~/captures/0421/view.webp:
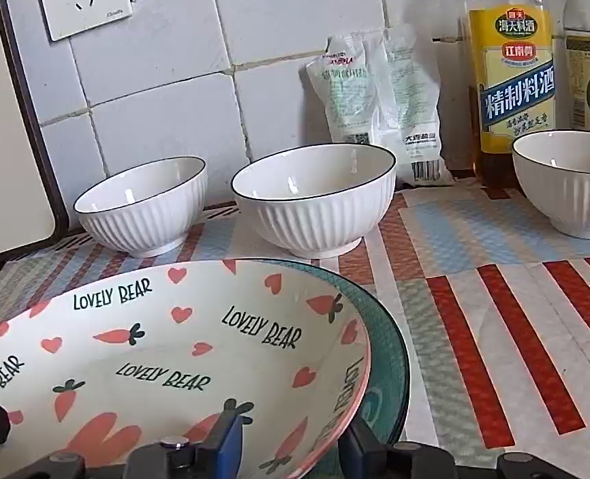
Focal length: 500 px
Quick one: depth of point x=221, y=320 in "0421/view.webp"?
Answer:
22.8 centimetres.
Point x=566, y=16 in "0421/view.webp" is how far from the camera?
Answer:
39.2 centimetres.
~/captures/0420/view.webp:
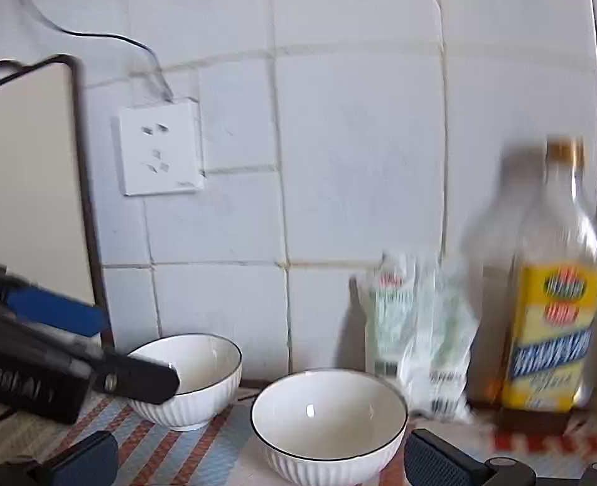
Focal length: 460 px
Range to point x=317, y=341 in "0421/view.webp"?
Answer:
19.0 centimetres.
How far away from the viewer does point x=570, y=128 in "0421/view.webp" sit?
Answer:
44.0 centimetres.
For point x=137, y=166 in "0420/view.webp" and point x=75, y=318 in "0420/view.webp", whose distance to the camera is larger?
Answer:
Point x=137, y=166 in "0420/view.webp".
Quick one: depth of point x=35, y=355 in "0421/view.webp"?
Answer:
21.8 centimetres.
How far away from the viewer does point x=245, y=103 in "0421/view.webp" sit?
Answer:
48.0 centimetres.
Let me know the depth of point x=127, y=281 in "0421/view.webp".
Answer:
24.8 centimetres.
